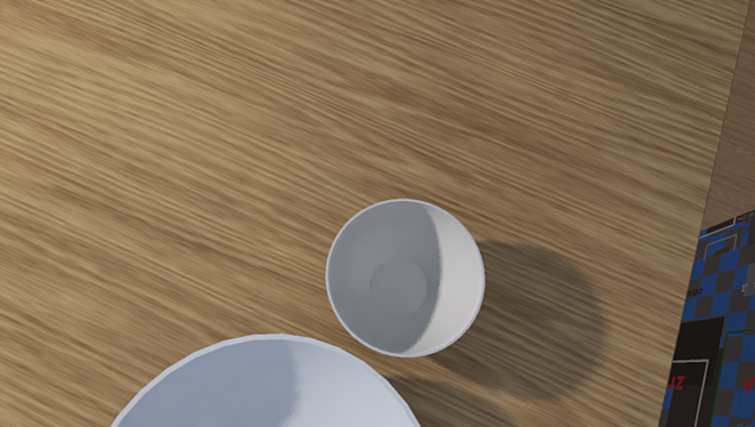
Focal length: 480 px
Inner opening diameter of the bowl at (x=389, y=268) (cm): 9.4
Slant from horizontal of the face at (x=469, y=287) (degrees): 68
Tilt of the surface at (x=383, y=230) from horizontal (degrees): 52
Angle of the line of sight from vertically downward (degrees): 19
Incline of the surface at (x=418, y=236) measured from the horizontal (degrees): 50
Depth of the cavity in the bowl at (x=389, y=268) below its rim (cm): 4.5
